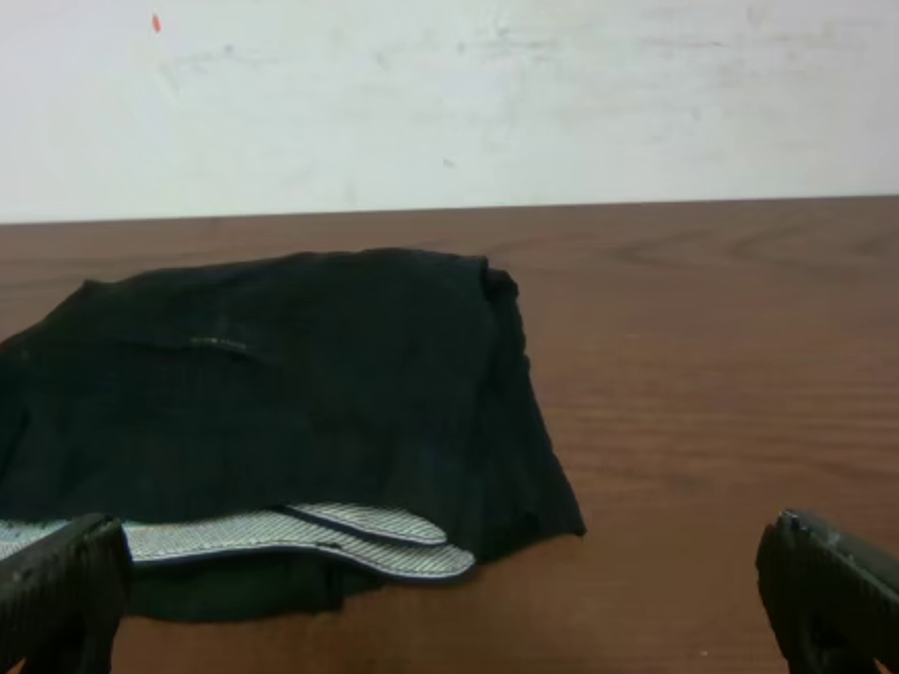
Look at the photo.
> Looking at the image, is the cloth near column 275, row 405 situated on the gripper's left or right?
Left
> Teleop check — nudging the hand 300 millimetres forward, would it still be short of the cloth near column 275, row 405? (Y/N)
N
